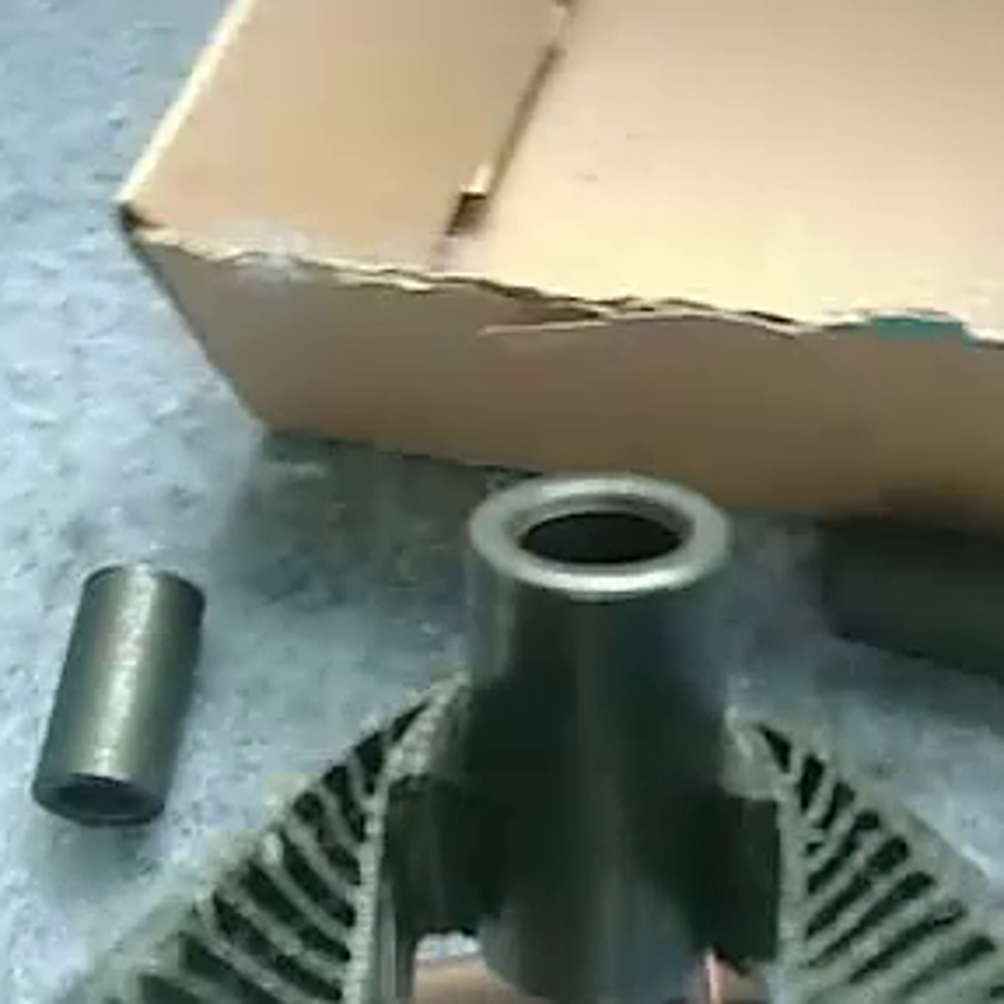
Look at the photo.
How long do you think the loose sleeve is, in cm? Tell me briefly. Answer: Measured along its longest side, the loose sleeve is about 3.6 cm.
The loose sleeve is how far from the camera, in cm? Tell me briefly. Answer: The range from the camera to the loose sleeve is 21.9 cm.
Give me the range from the camera to the box. Answer in cm. Tell me briefly. Answer: From the viewpoint of this photo, the box is 21.7 cm away.
need width of the loose sleeve
Answer in cm. Tell me briefly. Answer: The true width of the loose sleeve is 1.8 cm.
